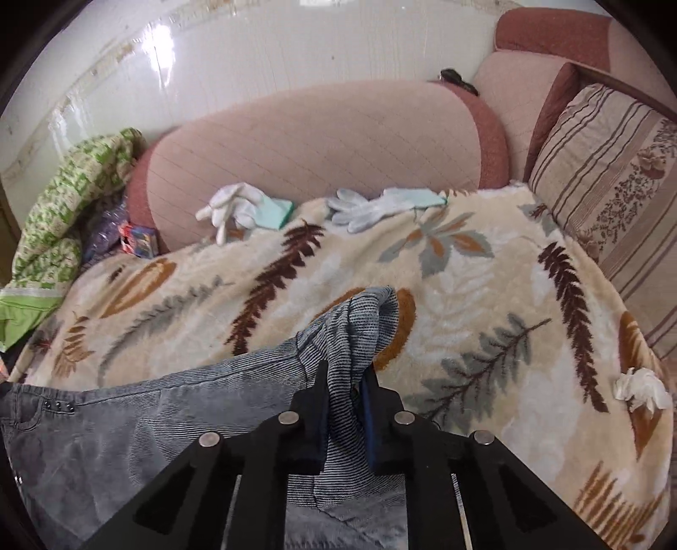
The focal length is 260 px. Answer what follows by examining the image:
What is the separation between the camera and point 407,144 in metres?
0.375

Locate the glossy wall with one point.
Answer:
(169, 47)

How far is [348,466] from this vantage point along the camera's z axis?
0.333 ft

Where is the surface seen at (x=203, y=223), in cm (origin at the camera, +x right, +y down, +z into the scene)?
(-24.5, -13.2, 39.6)

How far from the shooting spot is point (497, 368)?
0.194 meters

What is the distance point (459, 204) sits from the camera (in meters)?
0.374

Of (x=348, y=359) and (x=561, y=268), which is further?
(x=561, y=268)

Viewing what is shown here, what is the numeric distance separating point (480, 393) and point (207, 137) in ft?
1.746

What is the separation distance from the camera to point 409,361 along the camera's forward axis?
21.2 centimetres

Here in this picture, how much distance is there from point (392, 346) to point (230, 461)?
0.583 feet

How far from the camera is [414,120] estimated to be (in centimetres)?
36.1

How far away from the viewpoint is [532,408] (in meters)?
0.162

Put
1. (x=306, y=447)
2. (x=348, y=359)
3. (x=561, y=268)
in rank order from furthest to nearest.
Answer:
(x=561, y=268) → (x=348, y=359) → (x=306, y=447)

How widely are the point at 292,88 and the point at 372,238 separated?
19.77 inches

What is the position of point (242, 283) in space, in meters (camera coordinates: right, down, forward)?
(-0.122, -0.018, 0.297)

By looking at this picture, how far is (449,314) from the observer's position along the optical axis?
0.785 ft

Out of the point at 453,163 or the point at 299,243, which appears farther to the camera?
the point at 453,163

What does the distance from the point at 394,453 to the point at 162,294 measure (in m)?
0.378
